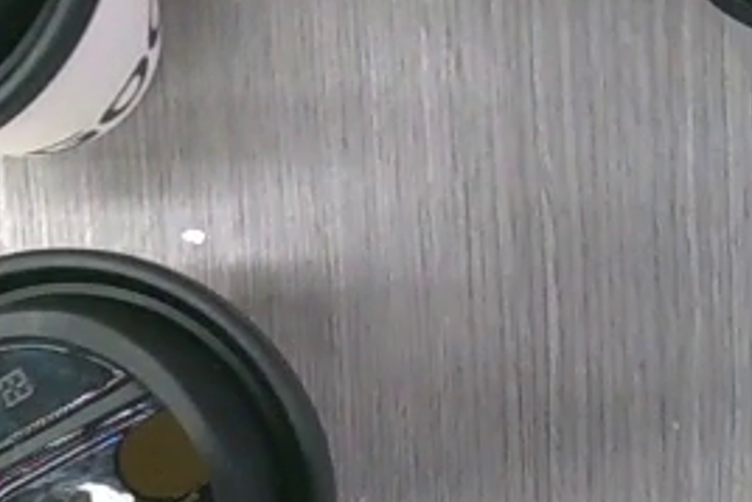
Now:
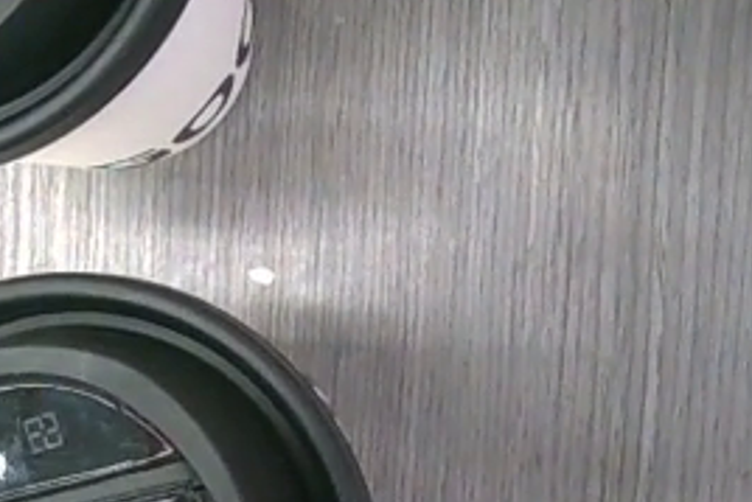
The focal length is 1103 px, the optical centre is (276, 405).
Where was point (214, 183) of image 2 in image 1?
[141, 157]
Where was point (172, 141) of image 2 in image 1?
[98, 122]
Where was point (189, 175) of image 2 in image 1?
[117, 152]
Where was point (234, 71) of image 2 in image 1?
[147, 53]
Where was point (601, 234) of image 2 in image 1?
[492, 164]
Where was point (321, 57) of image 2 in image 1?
[224, 32]
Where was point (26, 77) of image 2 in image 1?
out of view
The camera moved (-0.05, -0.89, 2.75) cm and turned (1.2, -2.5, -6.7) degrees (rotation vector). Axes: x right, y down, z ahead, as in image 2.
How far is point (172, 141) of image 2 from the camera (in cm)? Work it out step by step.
Match in image 1: (98, 122)
Lens distortion: small
Without the rotation = (98, 122) rotated by (-1.2, 2.5, 6.7) degrees = (180, 132)
Disparity in y = 132 - 141 = -9 px, too small to triangulate
Depth by eye ≈ 23.5 cm
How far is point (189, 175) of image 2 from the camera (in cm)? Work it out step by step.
Match in image 1: (117, 152)
Lens distortion: small
Without the rotation = (117, 152) rotated by (-1.2, 2.5, 6.7) degrees = (195, 163)
Disparity in y = 163 - 175 = -12 px
Pixels from centre = 163 - 405 = -242 px
Depth = (focal length × move down - pixels from centre × move ahead) / disparity = (1103 × (-0.89) - (-242) × 2.75) / (-12) = (-981.67 - (-665.5)) / (-12) = -316.17 / (-12) = 26.3 cm
